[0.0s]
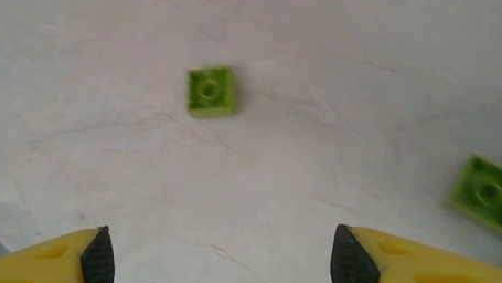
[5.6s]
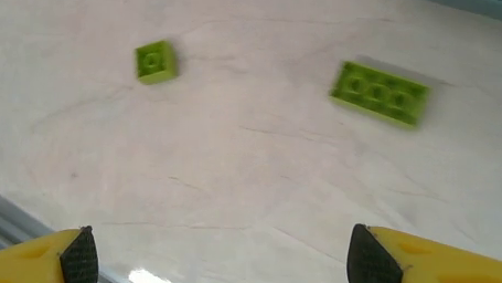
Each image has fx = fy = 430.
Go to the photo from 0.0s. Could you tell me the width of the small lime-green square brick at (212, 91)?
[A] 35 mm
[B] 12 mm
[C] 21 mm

A

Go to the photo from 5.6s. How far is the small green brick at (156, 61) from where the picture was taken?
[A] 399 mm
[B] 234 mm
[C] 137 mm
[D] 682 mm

A

